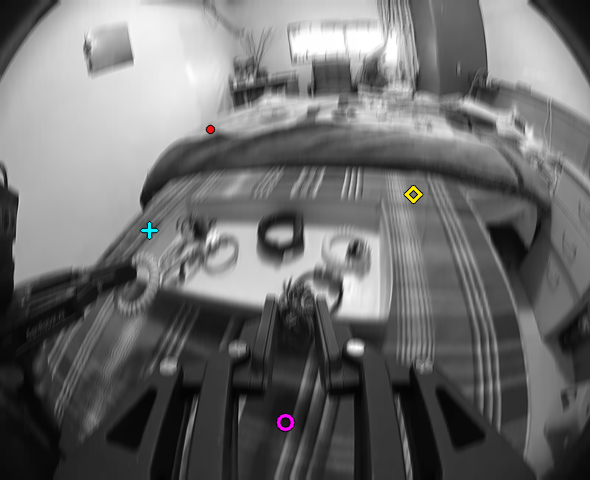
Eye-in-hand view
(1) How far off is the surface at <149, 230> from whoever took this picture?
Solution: Depth: 0.338 m.
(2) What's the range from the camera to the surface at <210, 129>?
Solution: Somewhere near 0.879 m.
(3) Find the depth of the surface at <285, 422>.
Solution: Its depth is about 0.127 m.
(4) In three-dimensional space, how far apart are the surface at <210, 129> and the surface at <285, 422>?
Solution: That's roughly 1.065 m.
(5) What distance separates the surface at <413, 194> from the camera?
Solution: Roughly 0.303 m from the viewpoint.
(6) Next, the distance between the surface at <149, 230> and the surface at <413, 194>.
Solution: I get 0.435 m.
